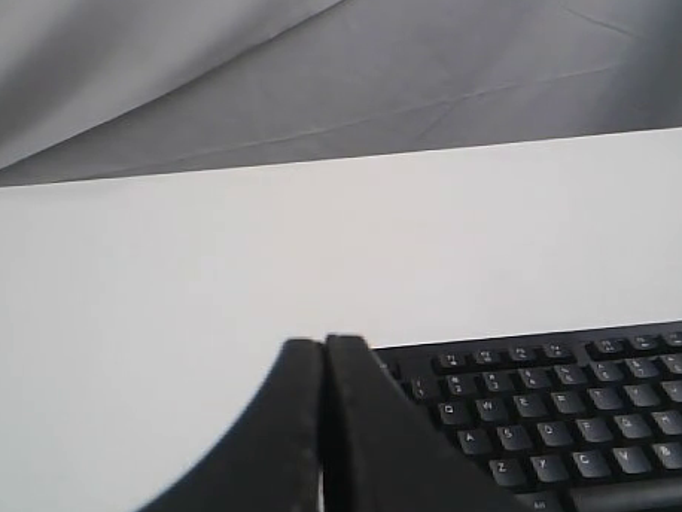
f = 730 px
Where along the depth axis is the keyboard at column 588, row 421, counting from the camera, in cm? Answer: 35 centimetres
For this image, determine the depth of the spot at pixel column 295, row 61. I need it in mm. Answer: 957 millimetres
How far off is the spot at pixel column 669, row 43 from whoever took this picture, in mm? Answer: 1038 millimetres
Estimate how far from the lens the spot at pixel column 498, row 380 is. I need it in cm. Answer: 37 centimetres
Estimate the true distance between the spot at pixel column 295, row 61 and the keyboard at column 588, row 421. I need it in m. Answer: 0.71 metres
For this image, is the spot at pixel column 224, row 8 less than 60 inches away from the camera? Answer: Yes
